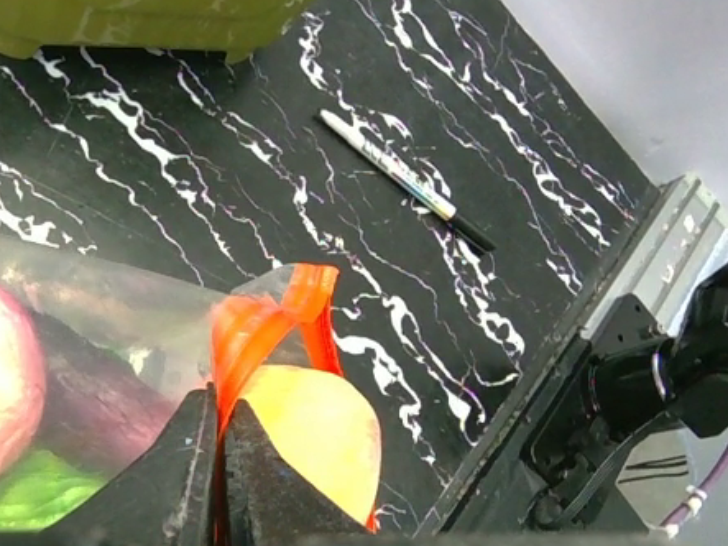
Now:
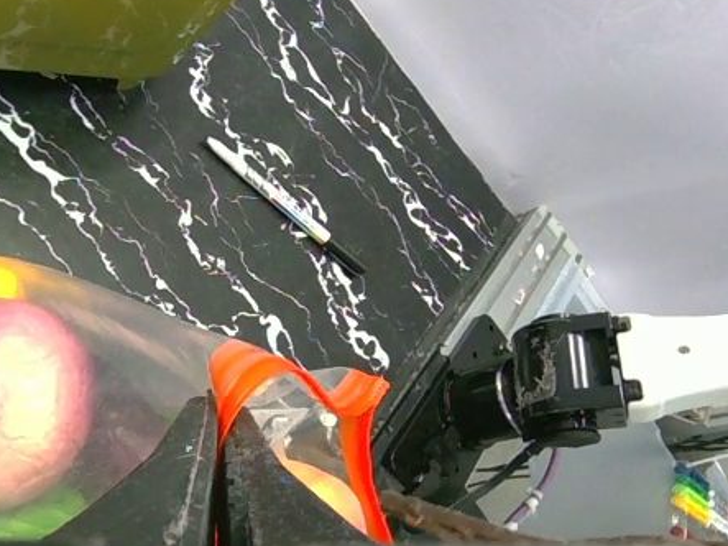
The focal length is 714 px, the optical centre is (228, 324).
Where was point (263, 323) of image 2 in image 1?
[386, 305]
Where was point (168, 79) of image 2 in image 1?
[277, 51]
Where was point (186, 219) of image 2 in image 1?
[301, 196]
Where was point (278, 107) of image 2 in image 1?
[394, 76]
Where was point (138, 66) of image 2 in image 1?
[245, 37]
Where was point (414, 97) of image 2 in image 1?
[541, 60]
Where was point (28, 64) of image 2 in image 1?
[134, 40]
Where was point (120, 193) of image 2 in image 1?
[232, 170]
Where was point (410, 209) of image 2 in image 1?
[540, 181]
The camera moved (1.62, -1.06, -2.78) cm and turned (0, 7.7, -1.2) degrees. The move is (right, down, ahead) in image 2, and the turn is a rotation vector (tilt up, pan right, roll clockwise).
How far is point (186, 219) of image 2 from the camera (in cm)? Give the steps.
Same point in image 1: (301, 196)
Lens distortion: small
With the camera's turn undone = (301, 196) rotated by (0, -7.7, 1.2) degrees = (207, 197)
Disparity in y = 197 - 219 = -22 px
Pixels from centre = 197 - 324 = -127 px
Depth = (focal length * move down - pixels from centre * move ahead) / disparity = (714 * (-1.06) - (-127) * (-2.78)) / (-22) = (-756.84 - 353.06) / (-22) = -1109.9 / (-22) = 50.5 cm
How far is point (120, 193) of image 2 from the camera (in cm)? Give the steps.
Same point in image 1: (232, 170)
Lens distortion: small
With the camera's turn undone = (232, 170) rotated by (0, -7.7, 1.2) degrees = (139, 168)
Disparity in y = 168 - 193 = -25 px
Pixels from centre = 168 - 324 = -156 px
Depth = (focal length * move down - pixels from centre * move ahead) / disparity = (714 * (-1.06) - (-156) * (-2.78)) / (-25) = (-756.84 - 433.68) / (-25) = -1190.52 / (-25) = 47.6 cm
